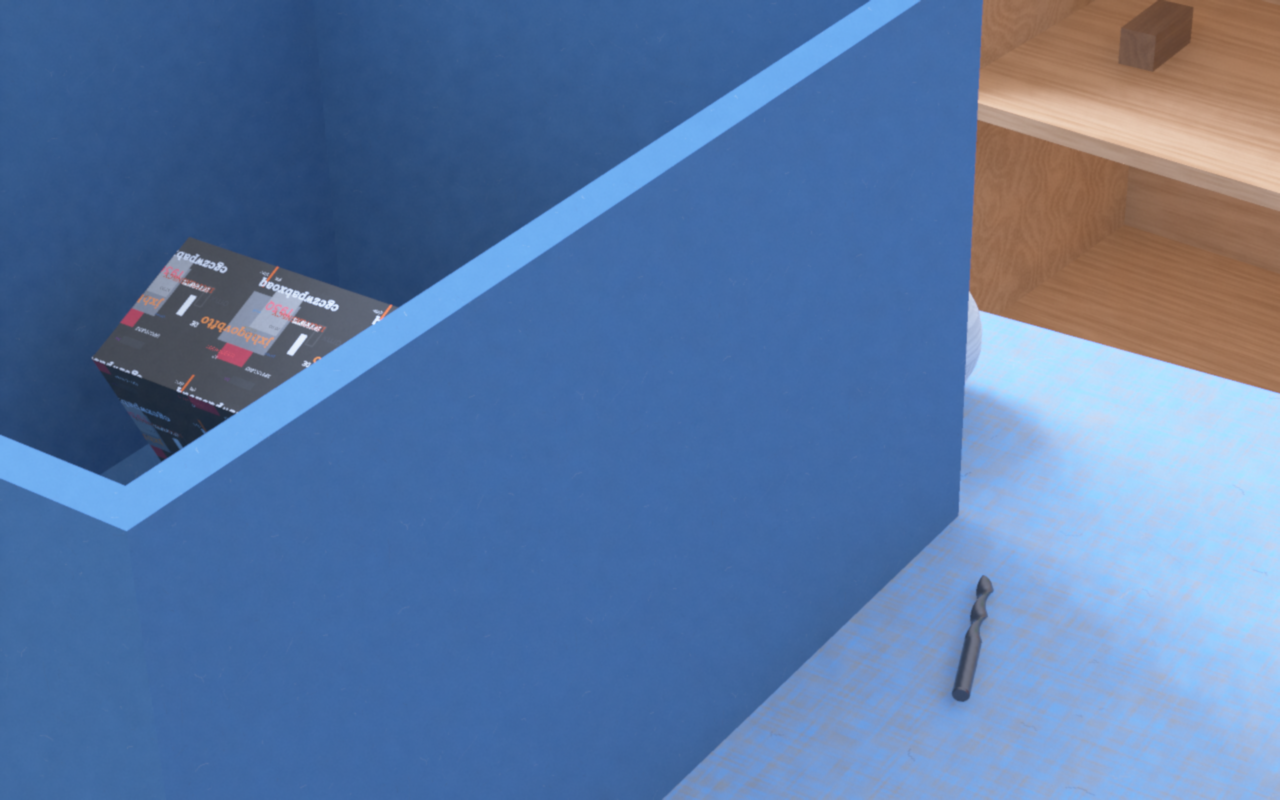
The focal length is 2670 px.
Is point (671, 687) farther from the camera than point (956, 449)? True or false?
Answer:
false
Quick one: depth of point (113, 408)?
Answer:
The depth is 102 centimetres.
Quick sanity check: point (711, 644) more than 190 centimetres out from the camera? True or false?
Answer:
false
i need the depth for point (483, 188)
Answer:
I'd say 104 centimetres.
